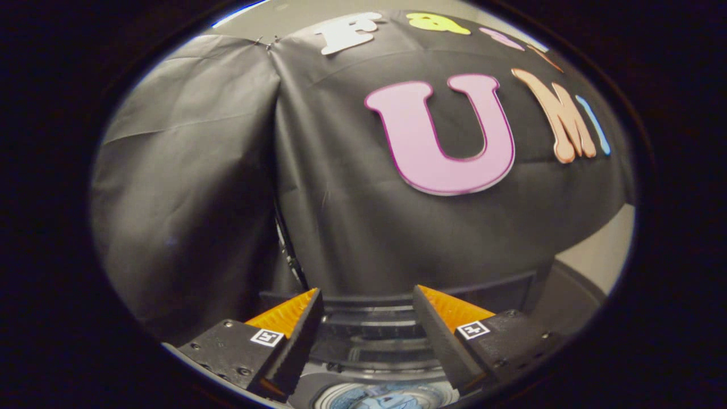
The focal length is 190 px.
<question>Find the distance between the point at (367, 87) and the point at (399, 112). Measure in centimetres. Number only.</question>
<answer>9.0</answer>
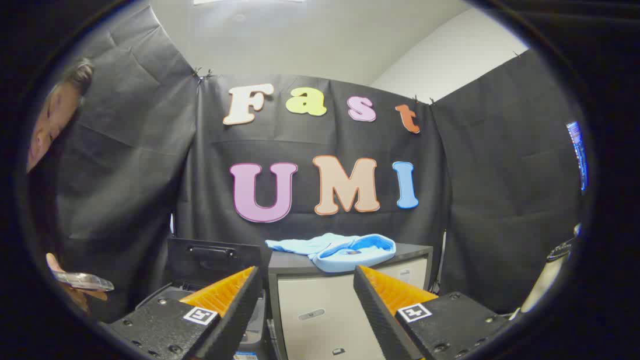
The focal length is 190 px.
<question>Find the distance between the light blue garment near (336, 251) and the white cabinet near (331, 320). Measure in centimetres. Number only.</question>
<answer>17.3</answer>
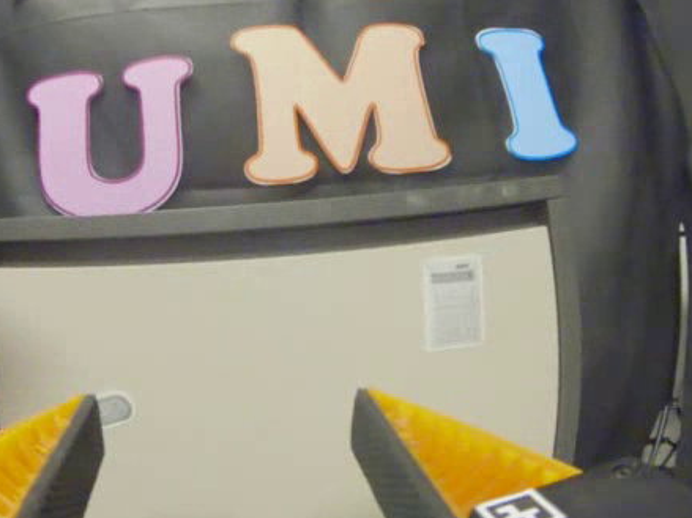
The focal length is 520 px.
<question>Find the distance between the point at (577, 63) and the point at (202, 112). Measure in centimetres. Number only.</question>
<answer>68.5</answer>
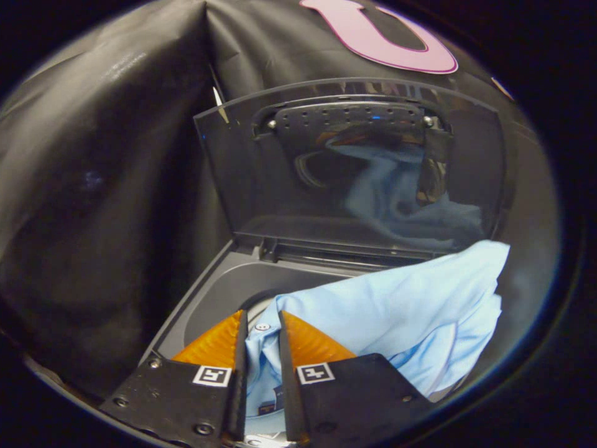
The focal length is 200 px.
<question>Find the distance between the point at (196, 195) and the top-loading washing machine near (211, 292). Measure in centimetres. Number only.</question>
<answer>25.2</answer>
